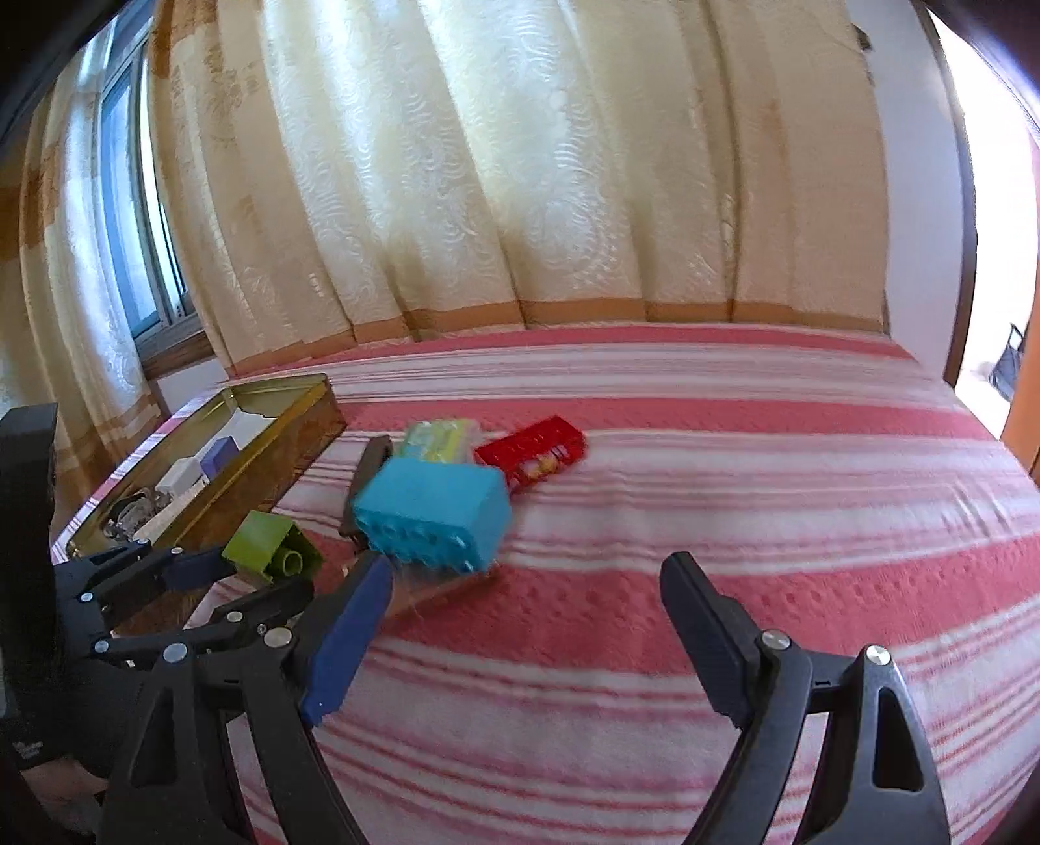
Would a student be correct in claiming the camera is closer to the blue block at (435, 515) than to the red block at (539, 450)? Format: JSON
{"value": "yes"}
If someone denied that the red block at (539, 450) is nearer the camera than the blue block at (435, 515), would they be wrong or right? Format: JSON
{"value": "right"}
